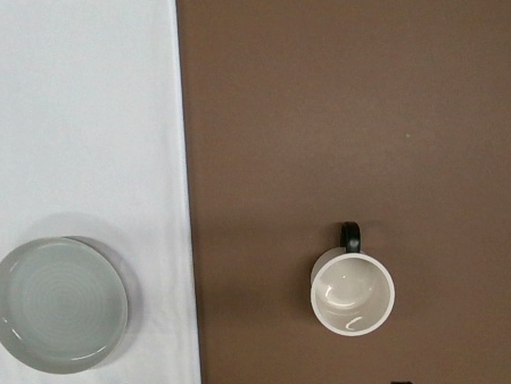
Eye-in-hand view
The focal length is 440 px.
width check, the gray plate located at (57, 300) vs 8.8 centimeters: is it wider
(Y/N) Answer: Y
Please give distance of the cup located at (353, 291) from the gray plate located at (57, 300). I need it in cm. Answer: 39.2 centimeters
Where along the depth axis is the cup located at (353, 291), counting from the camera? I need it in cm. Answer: 57.4 centimeters
